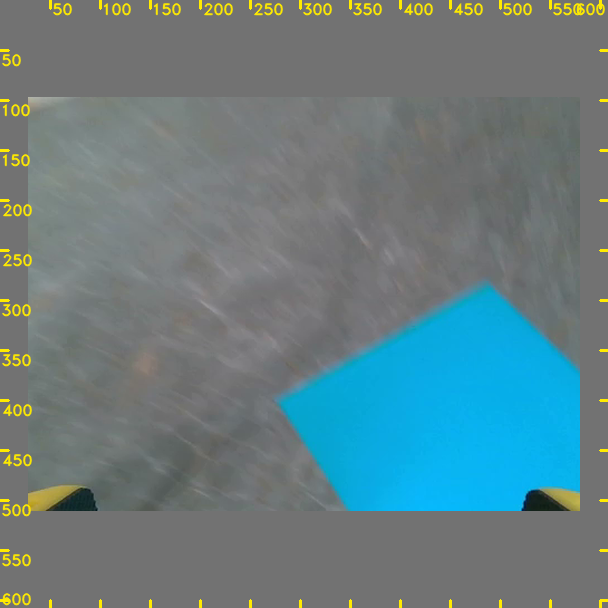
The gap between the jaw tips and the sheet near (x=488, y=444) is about 21.3 centimeters.
